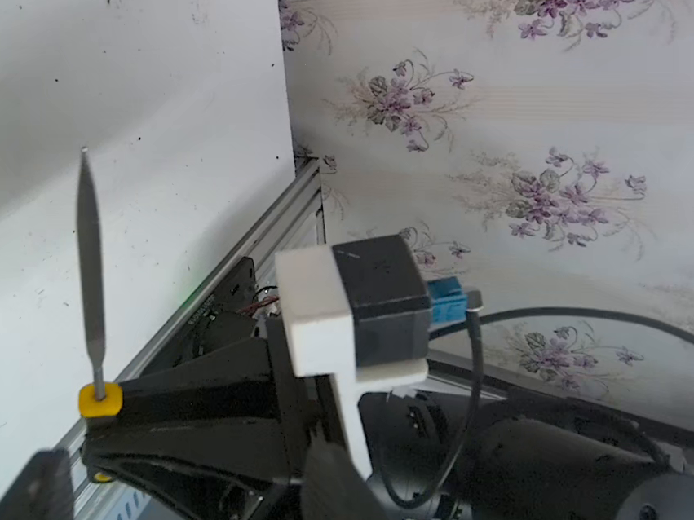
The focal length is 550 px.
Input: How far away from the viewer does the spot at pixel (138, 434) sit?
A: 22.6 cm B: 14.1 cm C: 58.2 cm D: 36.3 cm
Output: A
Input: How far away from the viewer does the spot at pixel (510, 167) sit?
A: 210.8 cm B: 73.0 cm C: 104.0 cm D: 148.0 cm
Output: B
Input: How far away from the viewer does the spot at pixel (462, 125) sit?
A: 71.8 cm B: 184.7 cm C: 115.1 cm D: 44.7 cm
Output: A
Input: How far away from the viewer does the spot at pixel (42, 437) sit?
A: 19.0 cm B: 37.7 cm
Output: B
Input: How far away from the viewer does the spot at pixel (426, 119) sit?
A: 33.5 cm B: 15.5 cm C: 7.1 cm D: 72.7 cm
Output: D
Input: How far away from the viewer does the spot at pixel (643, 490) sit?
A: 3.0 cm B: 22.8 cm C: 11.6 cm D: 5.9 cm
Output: B
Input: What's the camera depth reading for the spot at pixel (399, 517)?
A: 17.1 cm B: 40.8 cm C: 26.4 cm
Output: C
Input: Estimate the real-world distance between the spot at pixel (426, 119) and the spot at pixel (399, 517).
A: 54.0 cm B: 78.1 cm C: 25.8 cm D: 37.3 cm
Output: A
